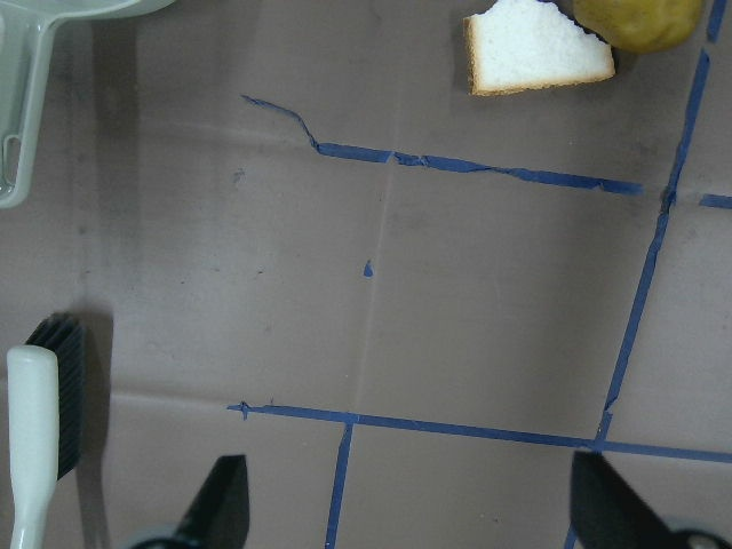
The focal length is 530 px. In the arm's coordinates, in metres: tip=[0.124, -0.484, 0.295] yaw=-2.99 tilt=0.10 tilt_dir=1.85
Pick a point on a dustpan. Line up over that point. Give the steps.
Dustpan: pixel (29, 22)
Spot straight below the gripper: (378, 269)
Error right in the picture ≈ -0.230 m
Error up in the picture ≈ 0.189 m
Picture right, in the arm's axes = (cos(yaw), sin(yaw)) = (cos(-2.99), sin(-2.99)) = (-0.989, -0.151)
Picture up, in the arm's axes = (-sin(yaw), cos(yaw)) = (0.151, -0.989)
Move = error right × picture right + error up × picture up = -0.230 × (-0.989, -0.151) + 0.189 × (0.151, -0.989) = (0.256, -0.152) m
Target = tip + move = (0.124, -0.484) + (0.256, -0.152) = (0.380, -0.636) m
Distance to move = √(0.256² + (-0.152)²) = 0.298 m
Already lined up (within 0.02 m)? 0.298 ≥ 0.02, so no
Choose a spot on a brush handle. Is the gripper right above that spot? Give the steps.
Brush handle: pixel (31, 365)
Spot straight below the gripper: (378, 269)
Error right in the picture ≈ -0.272 m
Error up in the picture ≈ -0.057 m
Picture right, in the arm's axes = (cos(yaw), sin(yaw)) = (cos(-2.99), sin(-2.99)) = (-0.989, -0.151)
Picture up, in the arm's axes = (-sin(yaw), cos(yaw)) = (0.151, -0.989)
Move = error right × picture right + error up × picture up = -0.272 × (-0.989, -0.151) + (-0.057) × (0.151, -0.989) = (0.260, 0.097) m
Target = tip + move = (0.124, -0.484) + (0.260, 0.097) = (0.384, -0.387) m
Distance to move = √(0.260² + 0.097²) = 0.278 m
Lined up (within 0.02 m)? 0.278 ≥ 0.02, so no
